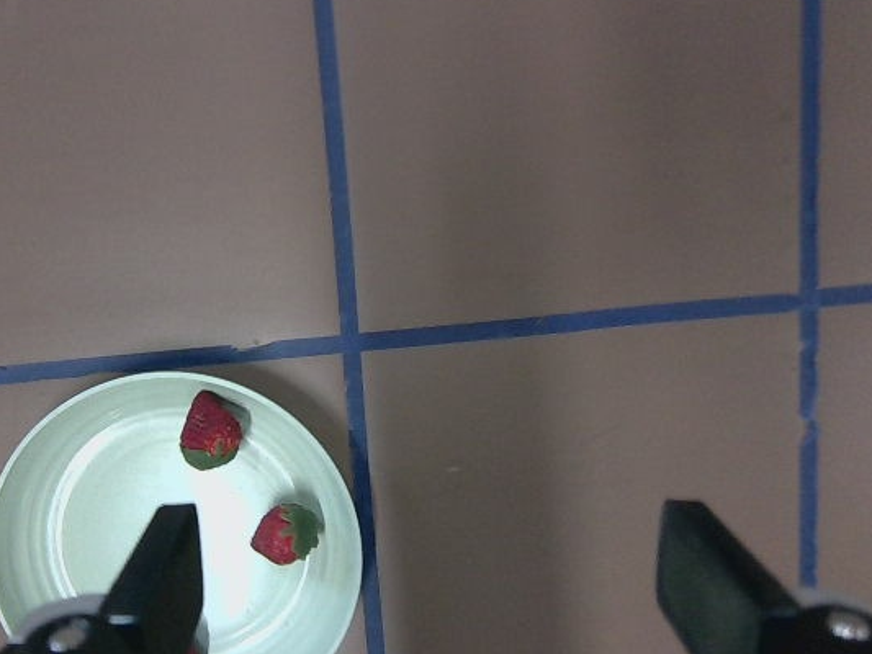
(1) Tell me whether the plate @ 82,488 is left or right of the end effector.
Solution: left
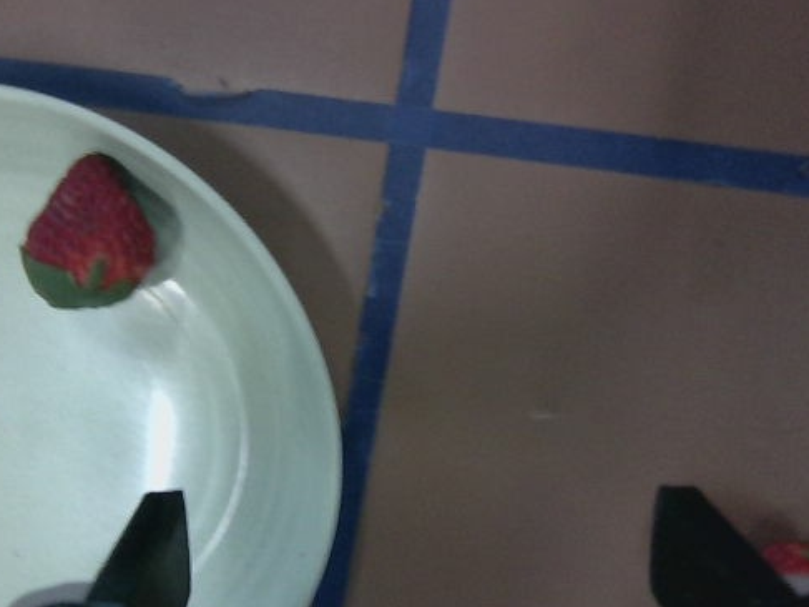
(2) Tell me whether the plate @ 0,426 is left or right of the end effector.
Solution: left
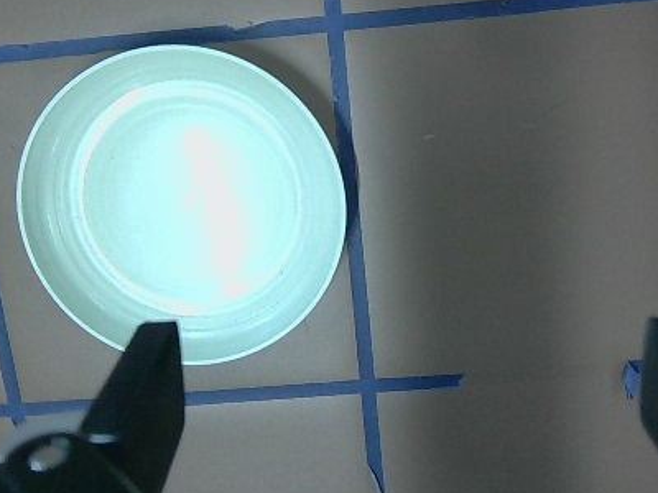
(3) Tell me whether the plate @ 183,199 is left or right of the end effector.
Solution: left
